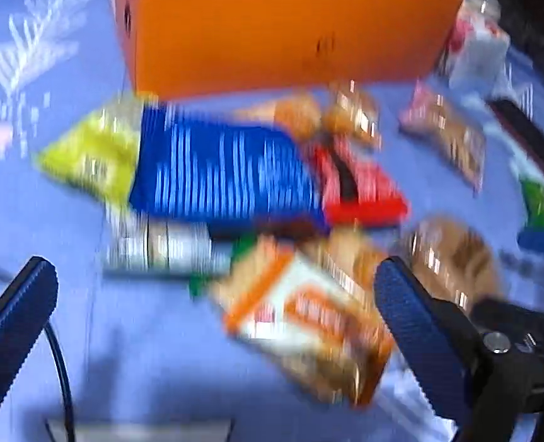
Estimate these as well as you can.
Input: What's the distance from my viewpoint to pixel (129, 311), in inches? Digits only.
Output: 7.6
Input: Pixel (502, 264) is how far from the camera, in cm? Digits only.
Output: 27.8
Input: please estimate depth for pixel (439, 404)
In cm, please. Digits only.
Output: 7.7
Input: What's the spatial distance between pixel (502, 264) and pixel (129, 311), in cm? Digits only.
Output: 27.6
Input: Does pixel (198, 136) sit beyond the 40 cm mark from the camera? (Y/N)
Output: N
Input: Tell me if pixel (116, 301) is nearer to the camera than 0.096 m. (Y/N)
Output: N
